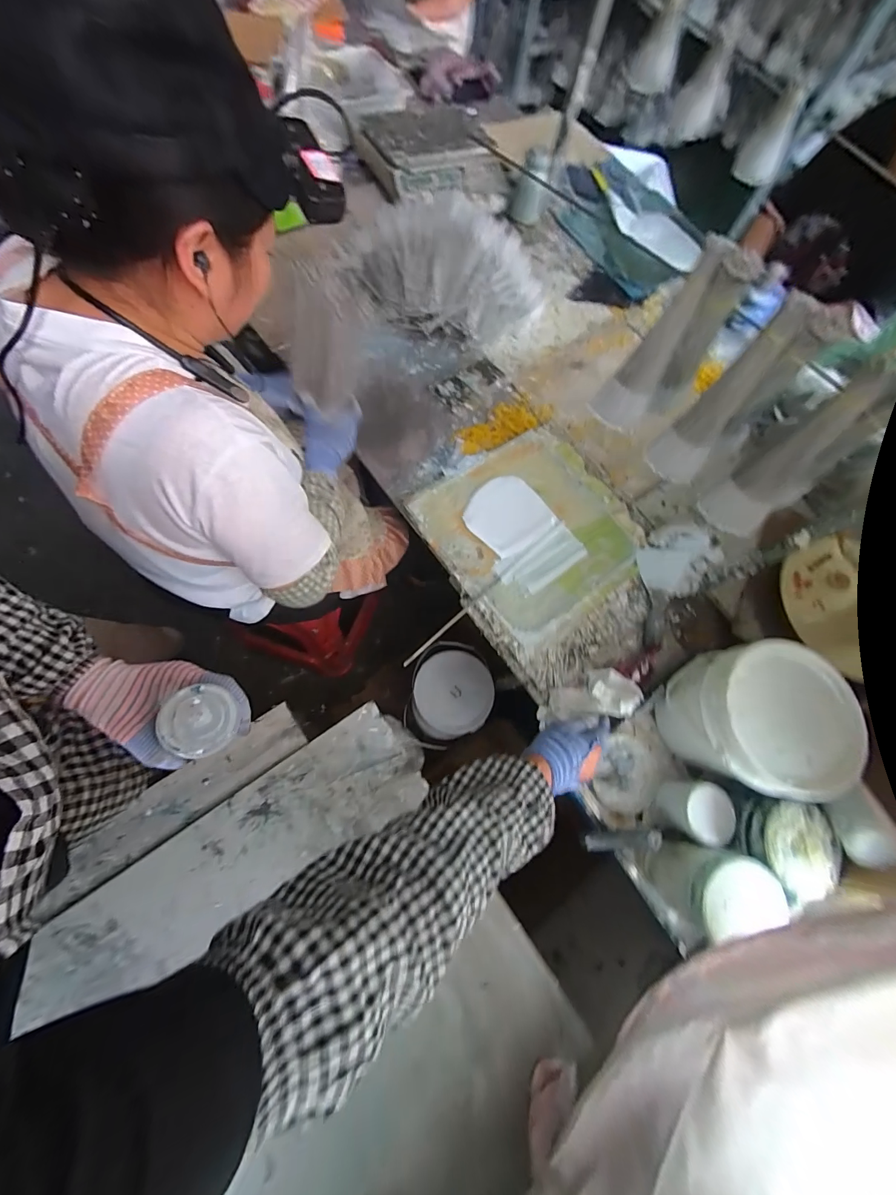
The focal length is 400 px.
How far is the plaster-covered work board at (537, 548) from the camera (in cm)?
79.5
